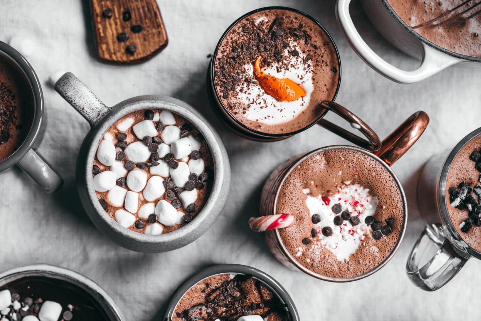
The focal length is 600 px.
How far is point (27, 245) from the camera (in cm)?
44.1
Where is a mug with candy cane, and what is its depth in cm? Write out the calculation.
Location: (338, 204)
Endpoints: (282, 262), (426, 115)
Size in the image = sqrt((426 - 282)**2 + (262 - 115)**2) = 206 px
Physical size ~ 14.1 cm
Depth = focal length * physical size / size in the image = 600 * 14.1 / 206 = 41.1 cm
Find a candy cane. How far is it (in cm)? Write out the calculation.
Location: (271, 222)
Endpoints: (248, 225), (295, 219)
Size in the image = sqrt((295 - 248)**2 + (225 - 219)**2) = 47 px
Physical size ~ 3.0 cm
Depth = focal length * physical size / size in the image = 600 * 3.0 / 47 = 38.3 cm
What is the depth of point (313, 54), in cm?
41.4
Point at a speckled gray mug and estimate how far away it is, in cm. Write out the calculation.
Location: (89, 150)
Endpoints: (62, 76), (202, 234)
Size in the image = sqrt((202 - 62)**2 + (234 - 76)**2) = 211 px
Physical size ~ 13.2 cm
Depth = focal length * physical size / size in the image = 600 * 13.2 / 211 = 37.5 cm
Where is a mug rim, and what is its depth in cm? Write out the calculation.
Location: (188, 116)
Endpoints: (129, 99), (181, 237)
Size in the image = sqrt((181 - 129)**2 + (237 - 99)**2) = 147 px
Physical size ~ 9.3 cm
Depth = focal length * physical size / size in the image = 600 * 9.3 / 147 = 38.0 cm
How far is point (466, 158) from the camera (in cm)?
43.0
